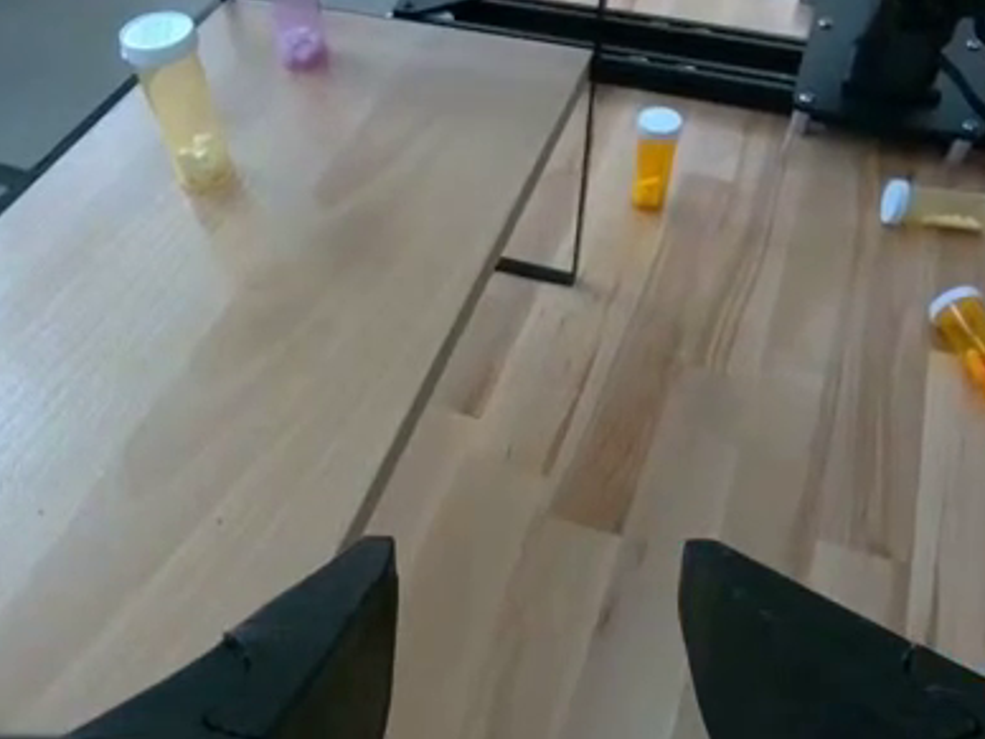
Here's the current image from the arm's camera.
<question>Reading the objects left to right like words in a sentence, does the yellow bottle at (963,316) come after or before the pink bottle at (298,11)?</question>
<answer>After.</answer>
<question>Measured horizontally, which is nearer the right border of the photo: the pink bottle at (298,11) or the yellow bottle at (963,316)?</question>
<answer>The yellow bottle.</answer>
